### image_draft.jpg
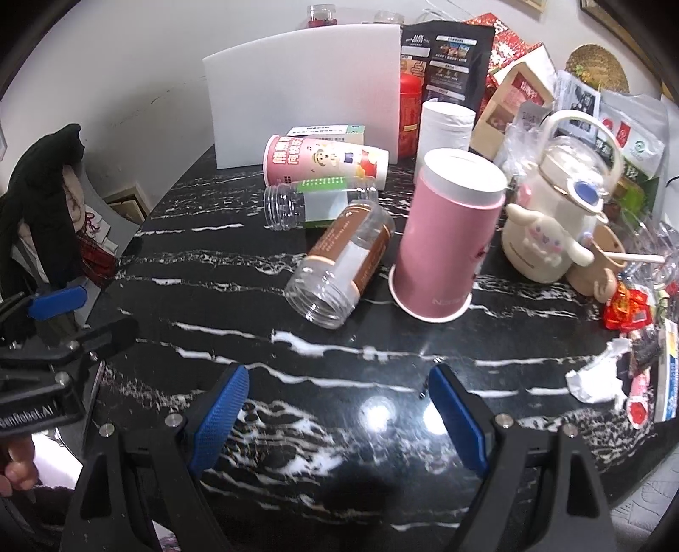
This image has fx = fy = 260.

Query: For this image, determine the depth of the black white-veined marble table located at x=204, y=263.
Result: 301 millimeters
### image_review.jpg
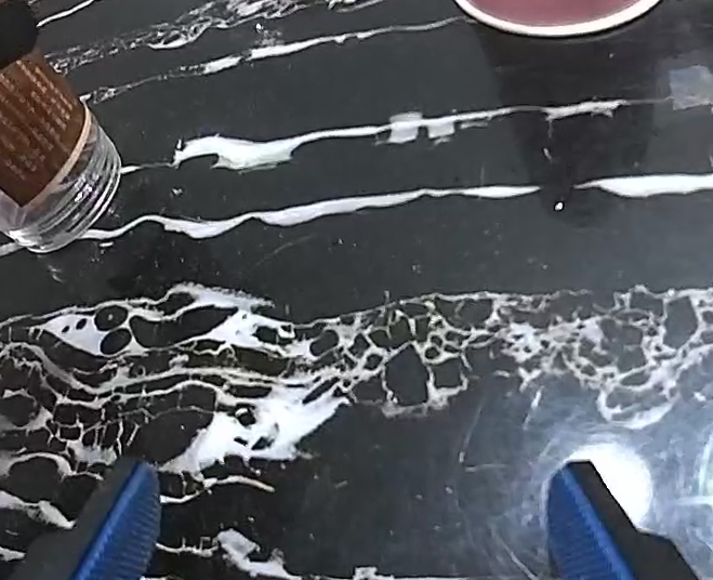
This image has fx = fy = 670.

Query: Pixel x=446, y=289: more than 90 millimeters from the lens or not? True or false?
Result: True
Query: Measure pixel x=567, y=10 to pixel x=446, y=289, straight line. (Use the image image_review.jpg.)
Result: 110 millimeters
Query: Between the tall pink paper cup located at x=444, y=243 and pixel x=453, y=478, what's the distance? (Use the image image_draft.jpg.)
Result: 184 millimeters
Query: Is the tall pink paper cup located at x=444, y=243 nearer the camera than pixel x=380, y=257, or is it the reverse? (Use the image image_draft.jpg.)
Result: The tall pink paper cup located at x=444, y=243
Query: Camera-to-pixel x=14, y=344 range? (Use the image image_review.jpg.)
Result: 226 millimeters
